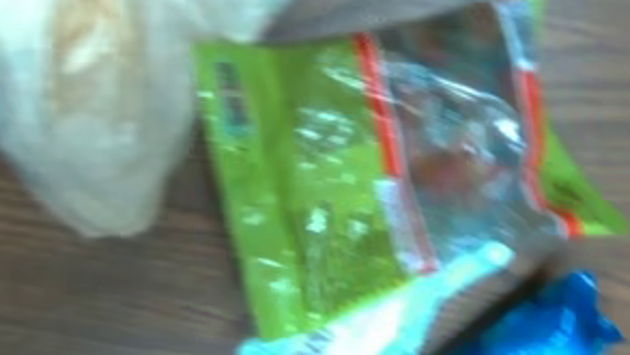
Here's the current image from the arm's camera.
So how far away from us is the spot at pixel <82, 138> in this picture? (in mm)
305mm.
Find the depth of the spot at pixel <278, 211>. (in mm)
328mm.
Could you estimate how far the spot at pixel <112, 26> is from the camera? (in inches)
11.8in.
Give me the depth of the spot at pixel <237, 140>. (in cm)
32.9cm.
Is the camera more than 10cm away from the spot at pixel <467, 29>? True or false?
True.
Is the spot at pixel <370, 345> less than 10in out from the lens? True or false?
False.
